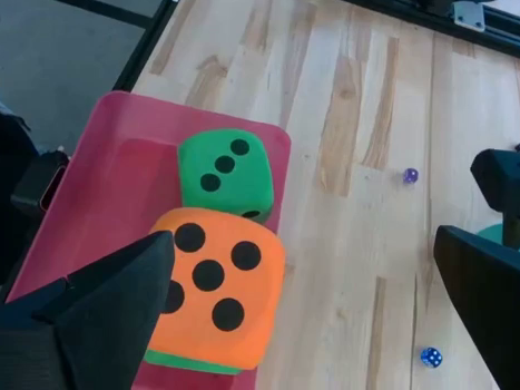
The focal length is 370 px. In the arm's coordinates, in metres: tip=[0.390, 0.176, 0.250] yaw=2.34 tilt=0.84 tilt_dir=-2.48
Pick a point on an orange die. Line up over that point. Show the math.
Orange die: at (215, 323)
Where the gripper would land: (275, 305)
Gap right in the image: about -0.032 m
Gap up in the image: about -0.011 m
Image right, in the arm's axes = (cos(yaw), sin(yaw)) = (cos(2.34), sin(2.34)) = (-0.696, 0.718)
Image up, in the arm's axes = (-sin(yaw), cos(yaw)) = (-0.718, -0.696)
Move = gap right * image right + gap up * image up = -0.032 * (-0.696, 0.718) + (-0.011) * (-0.718, -0.696) = (0.030, -0.015) m
Goal = tip + move = (0.390, 0.176) + (0.030, -0.015) = (0.420, 0.161) m
Length of the move = sqrt(0.030^2 + (-0.015)^2) = 0.034 m
Lined up before moving (within 0.02 m)? 0.034 >= 0.02, so no
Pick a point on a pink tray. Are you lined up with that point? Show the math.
Pink tray: at (118, 191)
Where the gripper would land: (275, 305)
Gap right in the image: about -0.146 m
Gap up in the image: about 0.130 m
Image right, in the arm's axes = (cos(yaw), sin(yaw)) = (cos(2.34), sin(2.34)) = (-0.696, 0.718)
Image up, in the arm's axes = (-sin(yaw), cos(yaw)) = (-0.718, -0.696)
Move = gap right * image right + gap up * image up = -0.146 * (-0.696, 0.718) + 0.130 * (-0.718, -0.696) = (0.008, -0.195) m
Goal = tip + move = (0.390, 0.176) + (0.008, -0.195) = (0.398, -0.019) m
Length of the move = sqrt(0.008^2 + (-0.195)^2) = 0.195 m
Lined up (within 0.02 m)? 0.195 >= 0.02, so no
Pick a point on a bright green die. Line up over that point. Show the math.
Bright green die: at (225, 167)
Where the gripper would land: (275, 305)
Gap right in the image: about -0.037 m
Gap up in the image: about 0.123 m
Image right, in the arm's axes = (cos(yaw), sin(yaw)) = (cos(2.34), sin(2.34)) = (-0.696, 0.718)
Image up, in the arm's axes = (-sin(yaw), cos(yaw)) = (-0.718, -0.696)
Move = gap right * image right + gap up * image up = -0.037 * (-0.696, 0.718) + 0.123 * (-0.718, -0.696) = (-0.063, -0.112) m
Goal = tip + move = (0.390, 0.176) + (-0.063, -0.112) = (0.327, 0.064) m
Length of the move = sqrt((-0.063)^2 + (-0.112)^2) = 0.129 m
Lined up before moving (within 0.02 m)? 0.129 >= 0.02, so no
